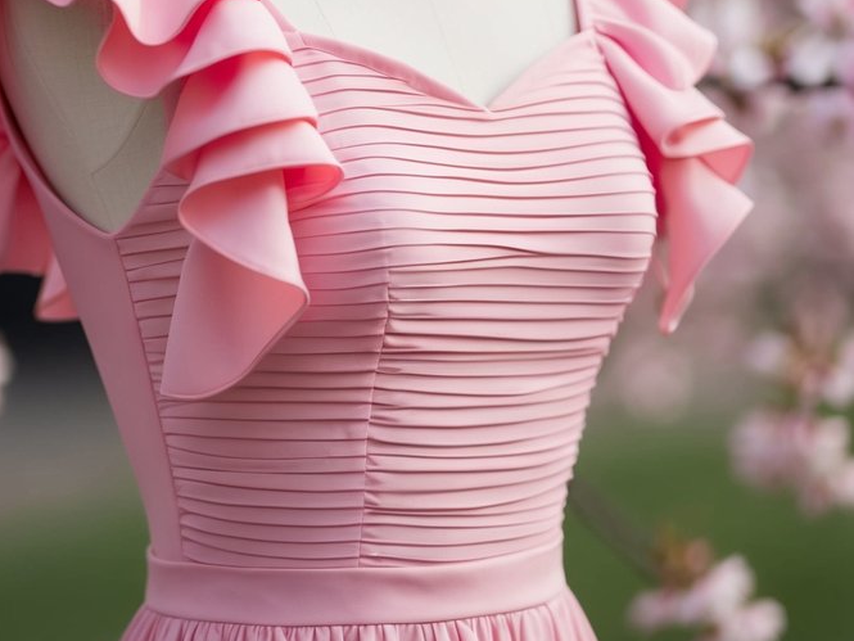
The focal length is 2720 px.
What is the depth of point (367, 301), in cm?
146.0
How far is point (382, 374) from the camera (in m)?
1.49
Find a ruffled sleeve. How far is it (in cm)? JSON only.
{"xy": [139, 57], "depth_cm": 147.2}
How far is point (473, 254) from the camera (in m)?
1.49
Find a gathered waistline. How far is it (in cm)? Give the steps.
Pixel: (353, 591)
Edge pixels: (144, 600), (563, 585)
Span in the image = √((563 − 144)² + (600 − 585)²) = 419 px
Actual span ≈ 23.5 cm
Distance from the camera = focal length × actual span ÷ span in the image = 2720 × 23.5 ÷ 419 = 152.6 cm
